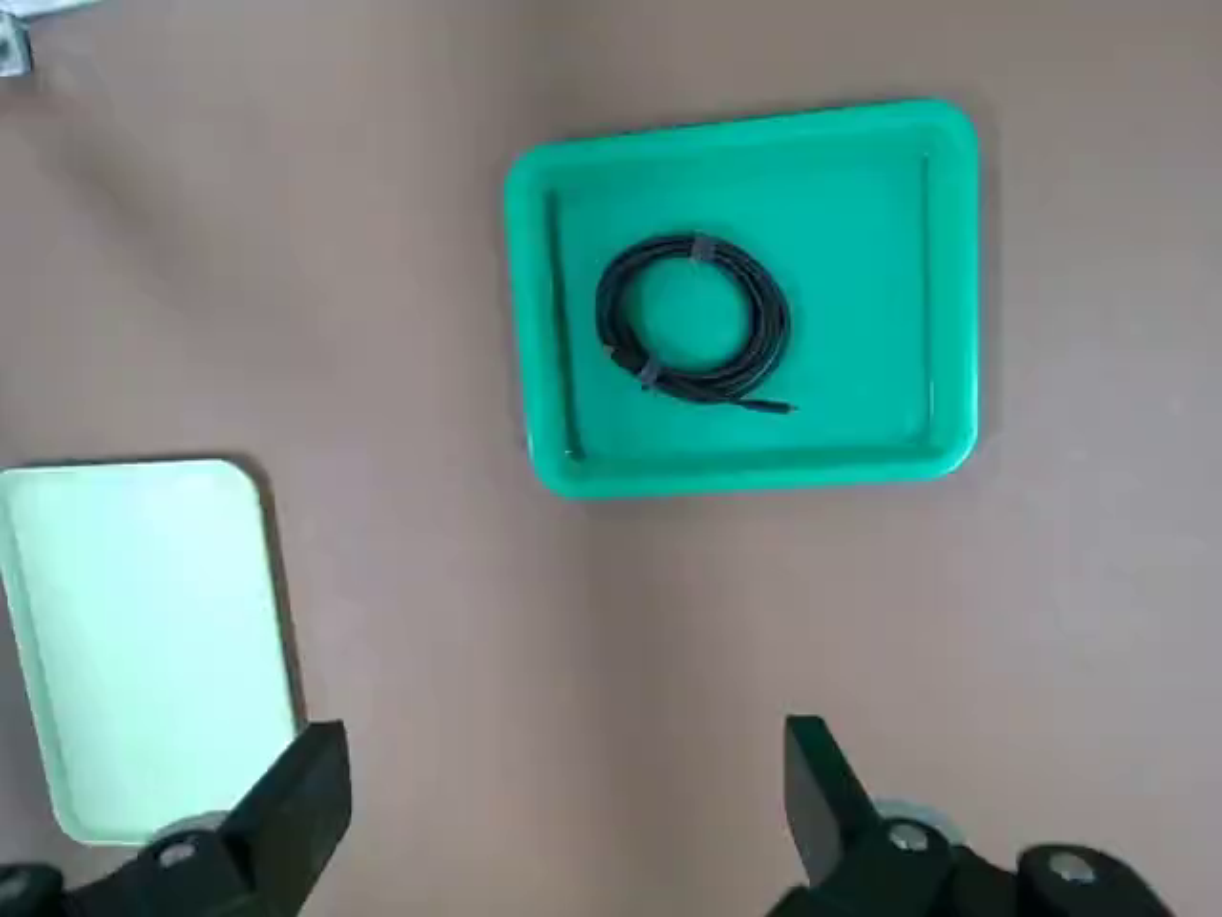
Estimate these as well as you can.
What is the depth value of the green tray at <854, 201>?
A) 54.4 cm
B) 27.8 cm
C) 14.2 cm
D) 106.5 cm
A) 54.4 cm
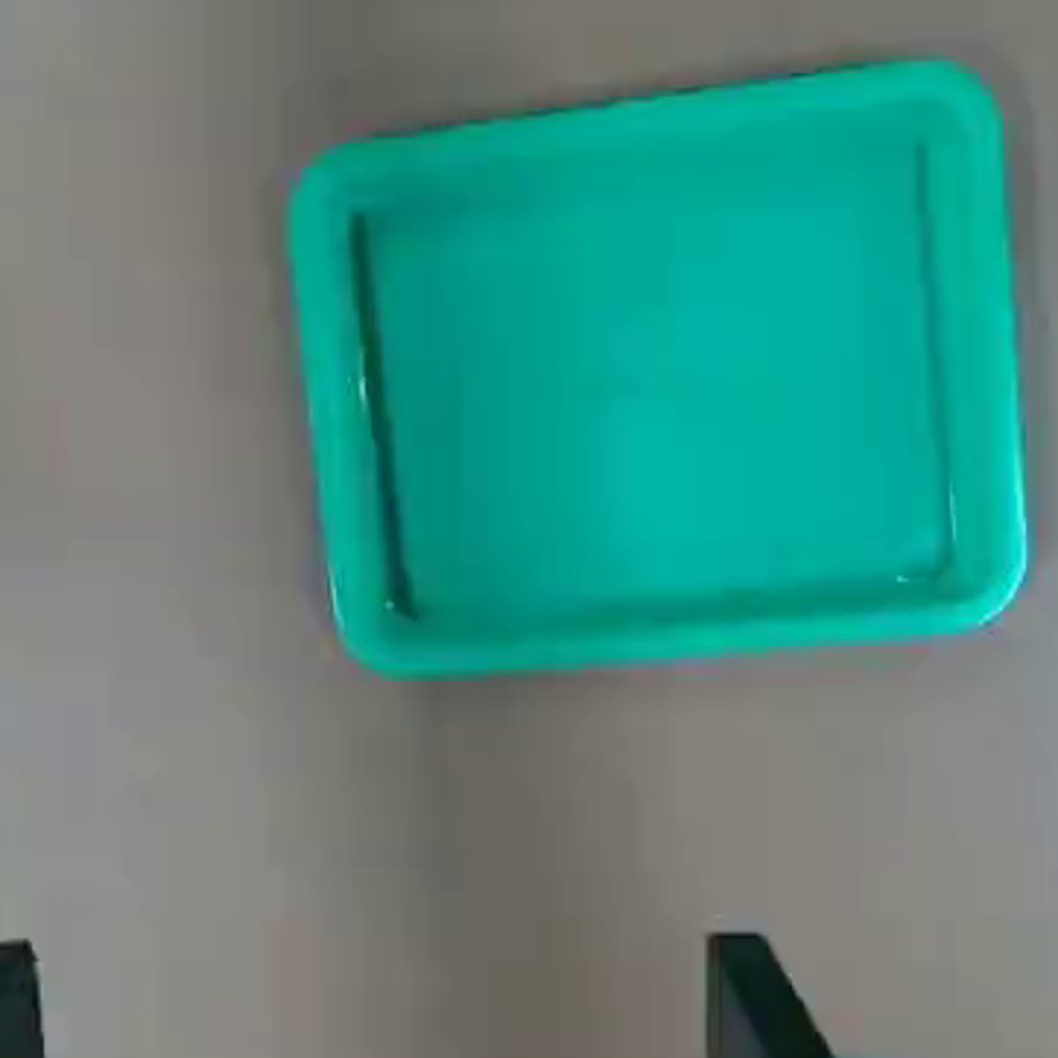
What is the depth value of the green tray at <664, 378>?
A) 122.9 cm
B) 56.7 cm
B) 56.7 cm
